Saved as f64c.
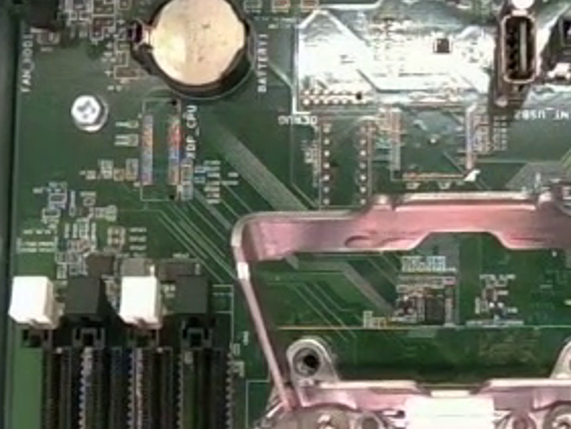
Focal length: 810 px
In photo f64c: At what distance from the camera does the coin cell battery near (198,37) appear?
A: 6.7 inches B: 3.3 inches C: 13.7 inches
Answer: A
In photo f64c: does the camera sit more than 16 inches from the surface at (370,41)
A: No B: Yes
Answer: A
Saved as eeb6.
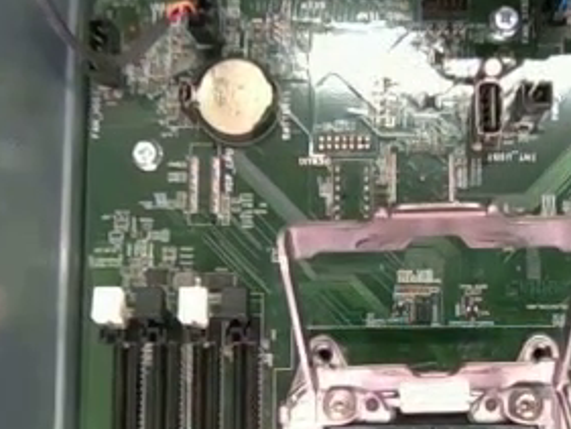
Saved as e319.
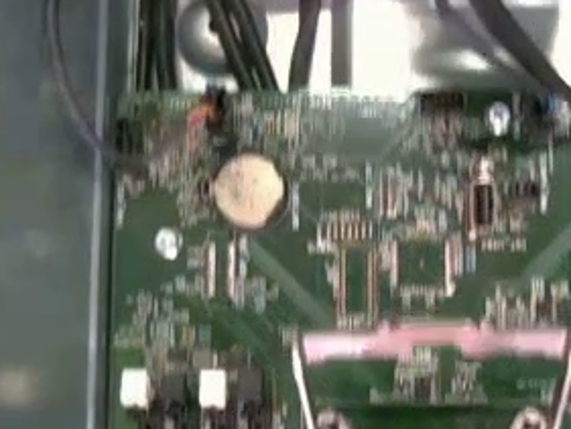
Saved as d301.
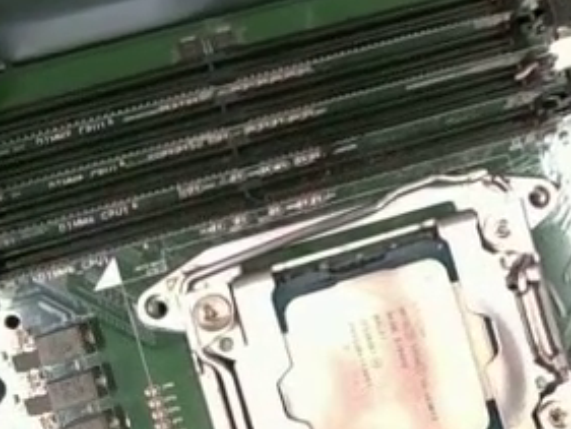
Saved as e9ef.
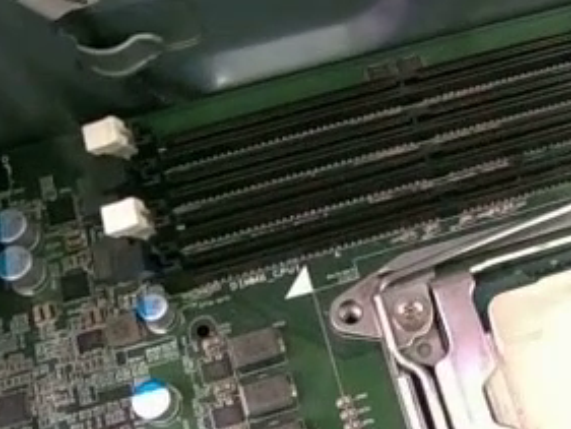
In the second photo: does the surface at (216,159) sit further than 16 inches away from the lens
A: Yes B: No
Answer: B
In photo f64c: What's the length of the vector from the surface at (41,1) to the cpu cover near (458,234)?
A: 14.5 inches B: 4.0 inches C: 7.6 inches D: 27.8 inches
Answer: B
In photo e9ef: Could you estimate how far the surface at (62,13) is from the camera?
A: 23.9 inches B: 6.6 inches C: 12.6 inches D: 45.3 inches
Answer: B
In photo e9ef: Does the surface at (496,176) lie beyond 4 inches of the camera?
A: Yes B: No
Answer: A
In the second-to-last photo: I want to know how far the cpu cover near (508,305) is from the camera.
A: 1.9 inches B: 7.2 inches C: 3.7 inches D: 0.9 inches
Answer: B
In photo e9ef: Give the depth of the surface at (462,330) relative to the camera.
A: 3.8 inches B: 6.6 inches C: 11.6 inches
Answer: B
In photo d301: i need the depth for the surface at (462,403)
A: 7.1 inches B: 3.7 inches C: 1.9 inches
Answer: A
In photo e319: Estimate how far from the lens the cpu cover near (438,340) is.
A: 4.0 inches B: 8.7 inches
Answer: B
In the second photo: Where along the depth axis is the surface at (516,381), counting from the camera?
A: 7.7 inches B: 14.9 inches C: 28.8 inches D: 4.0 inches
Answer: A
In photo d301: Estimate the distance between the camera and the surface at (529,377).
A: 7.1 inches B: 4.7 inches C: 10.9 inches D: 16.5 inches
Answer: A
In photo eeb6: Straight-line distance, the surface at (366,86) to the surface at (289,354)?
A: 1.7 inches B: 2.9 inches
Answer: B
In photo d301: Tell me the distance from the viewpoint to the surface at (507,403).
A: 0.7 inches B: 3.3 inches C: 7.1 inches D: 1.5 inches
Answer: C
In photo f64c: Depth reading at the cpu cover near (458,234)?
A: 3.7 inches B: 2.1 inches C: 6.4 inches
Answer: C
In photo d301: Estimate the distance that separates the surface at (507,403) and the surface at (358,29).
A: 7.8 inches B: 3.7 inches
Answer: B
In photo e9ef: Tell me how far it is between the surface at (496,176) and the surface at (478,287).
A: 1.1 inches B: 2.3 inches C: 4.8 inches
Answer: A
